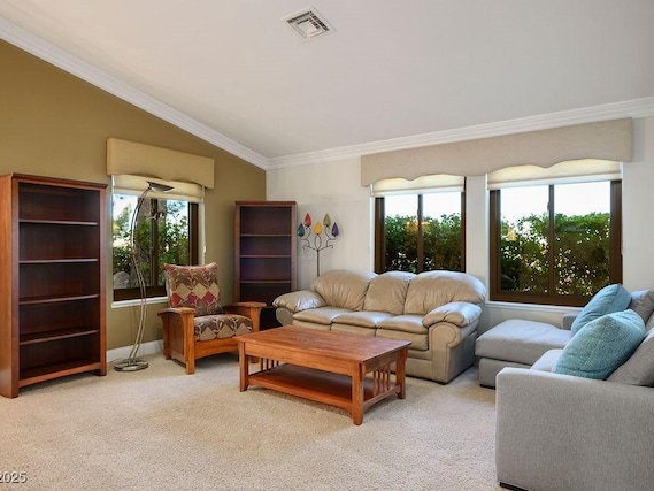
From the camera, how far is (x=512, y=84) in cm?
381

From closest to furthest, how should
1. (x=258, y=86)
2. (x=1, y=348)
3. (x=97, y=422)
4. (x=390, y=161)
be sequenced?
1. (x=97, y=422)
2. (x=1, y=348)
3. (x=258, y=86)
4. (x=390, y=161)

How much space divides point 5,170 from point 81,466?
2796 millimetres

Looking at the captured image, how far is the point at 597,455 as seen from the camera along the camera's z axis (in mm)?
1968

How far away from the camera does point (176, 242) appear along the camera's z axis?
546 centimetres

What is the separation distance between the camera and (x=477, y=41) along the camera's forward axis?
331 centimetres

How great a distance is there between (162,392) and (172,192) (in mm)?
2425

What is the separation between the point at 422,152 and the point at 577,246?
188 centimetres

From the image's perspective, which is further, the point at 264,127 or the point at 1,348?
the point at 264,127

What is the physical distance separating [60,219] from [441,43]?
12.4 feet

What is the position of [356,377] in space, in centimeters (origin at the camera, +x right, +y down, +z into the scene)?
(21, 91, 308)

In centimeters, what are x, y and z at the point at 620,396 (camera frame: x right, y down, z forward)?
(128, 66, 195)

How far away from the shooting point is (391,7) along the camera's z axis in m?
3.08

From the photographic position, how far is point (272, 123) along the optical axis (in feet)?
17.2

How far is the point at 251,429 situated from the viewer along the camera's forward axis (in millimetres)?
2981

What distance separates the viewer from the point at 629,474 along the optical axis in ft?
6.20

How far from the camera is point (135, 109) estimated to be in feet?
16.1

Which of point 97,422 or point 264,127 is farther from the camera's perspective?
point 264,127

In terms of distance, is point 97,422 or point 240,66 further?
point 240,66

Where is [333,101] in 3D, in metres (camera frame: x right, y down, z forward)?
(0.07, -1.46, 4.55)

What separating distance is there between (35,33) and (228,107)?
1.82 meters

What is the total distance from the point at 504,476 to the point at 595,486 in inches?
16.4

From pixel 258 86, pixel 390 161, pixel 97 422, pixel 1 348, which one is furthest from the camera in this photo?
pixel 390 161
